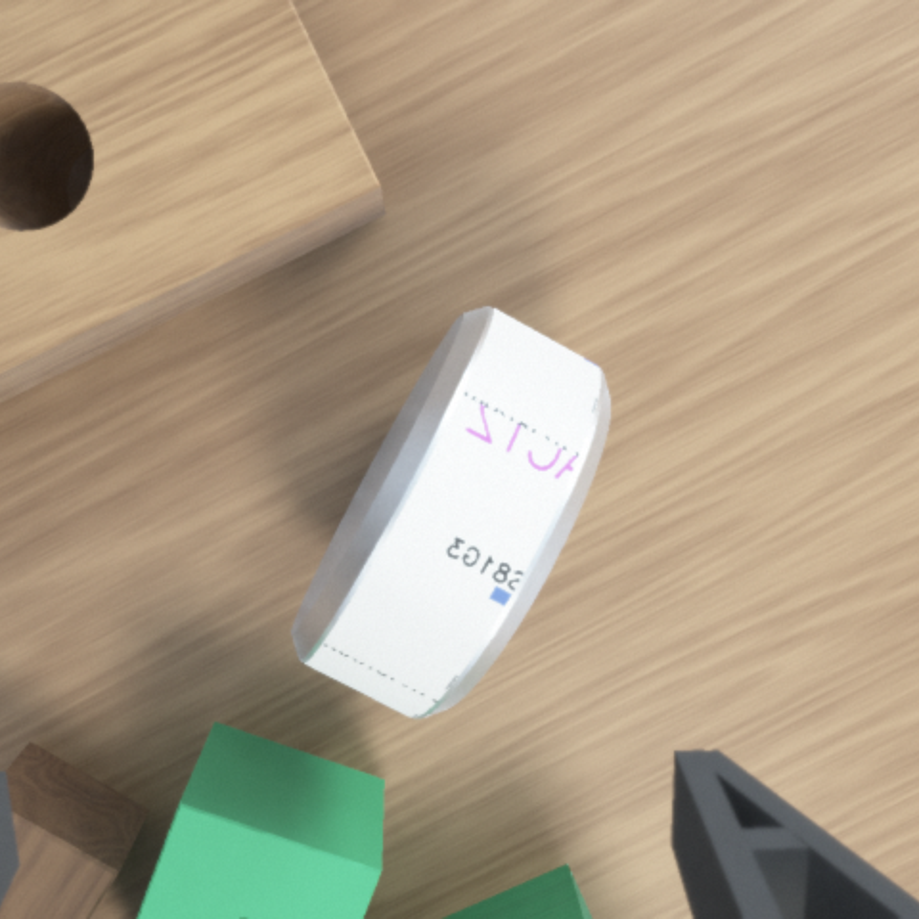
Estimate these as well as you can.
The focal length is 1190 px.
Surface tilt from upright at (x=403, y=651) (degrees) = 58
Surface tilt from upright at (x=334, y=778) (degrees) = 0
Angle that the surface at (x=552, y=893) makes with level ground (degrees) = 90
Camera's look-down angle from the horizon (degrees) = 81
